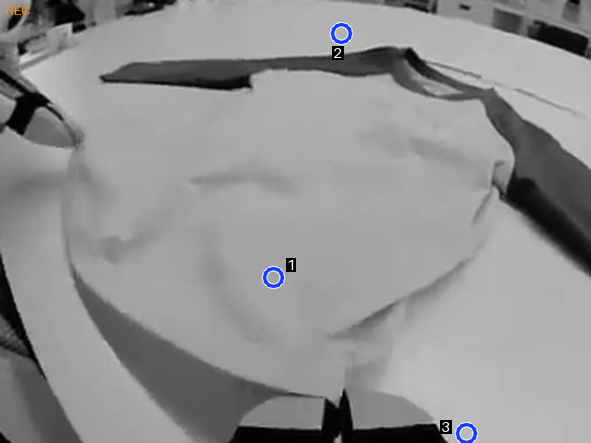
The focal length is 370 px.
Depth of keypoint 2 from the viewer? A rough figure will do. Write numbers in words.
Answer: Six hundred sixty millimetres.
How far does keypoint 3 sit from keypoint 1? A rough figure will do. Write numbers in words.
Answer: One hundred twelve millimetres.
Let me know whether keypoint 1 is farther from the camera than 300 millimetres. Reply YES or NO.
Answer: NO.
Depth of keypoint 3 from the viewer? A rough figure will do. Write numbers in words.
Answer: One hundred sixteen millimetres.
